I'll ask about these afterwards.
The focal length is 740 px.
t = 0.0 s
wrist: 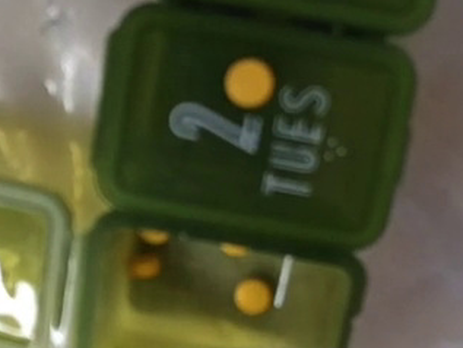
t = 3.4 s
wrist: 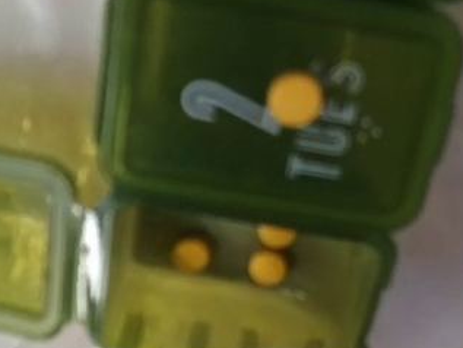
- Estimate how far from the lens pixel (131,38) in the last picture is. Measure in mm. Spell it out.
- Eighty-four millimetres
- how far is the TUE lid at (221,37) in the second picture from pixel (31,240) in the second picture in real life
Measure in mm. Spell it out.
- Forty-one millimetres
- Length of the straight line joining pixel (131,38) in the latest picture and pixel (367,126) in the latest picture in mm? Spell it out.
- Twenty-nine millimetres
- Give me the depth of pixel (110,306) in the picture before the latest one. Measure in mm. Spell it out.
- One hundred thirteen millimetres
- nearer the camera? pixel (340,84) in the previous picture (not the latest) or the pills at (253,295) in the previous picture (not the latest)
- Pixel (340,84) in the previous picture (not the latest)
